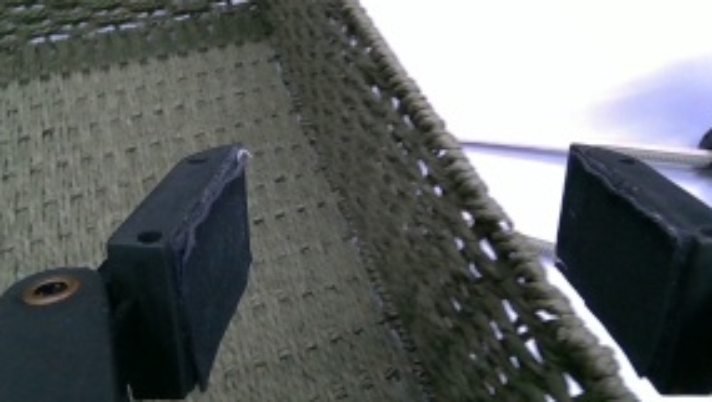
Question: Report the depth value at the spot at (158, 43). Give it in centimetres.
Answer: 35.8 cm

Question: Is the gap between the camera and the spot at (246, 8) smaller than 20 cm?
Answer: no

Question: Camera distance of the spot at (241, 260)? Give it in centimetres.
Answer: 10.2 cm

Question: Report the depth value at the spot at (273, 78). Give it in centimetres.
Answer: 34.3 cm

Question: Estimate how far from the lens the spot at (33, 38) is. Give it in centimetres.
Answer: 34.7 cm

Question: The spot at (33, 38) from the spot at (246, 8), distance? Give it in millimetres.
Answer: 135 mm

